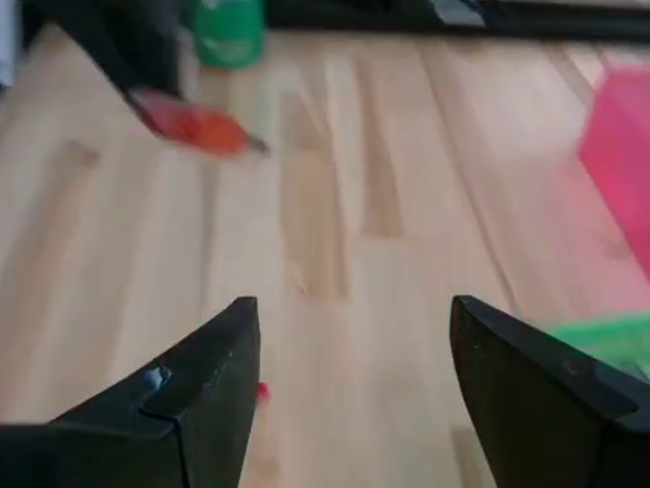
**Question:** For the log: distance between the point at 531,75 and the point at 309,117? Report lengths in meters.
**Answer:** About 0.238 meters.

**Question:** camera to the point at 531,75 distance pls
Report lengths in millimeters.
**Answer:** The depth is 493 millimeters.

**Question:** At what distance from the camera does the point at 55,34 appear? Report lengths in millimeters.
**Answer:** About 476 millimeters.

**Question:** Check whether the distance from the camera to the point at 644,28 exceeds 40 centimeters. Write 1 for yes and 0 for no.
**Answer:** 1

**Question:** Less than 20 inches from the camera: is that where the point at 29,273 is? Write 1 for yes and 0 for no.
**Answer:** 1

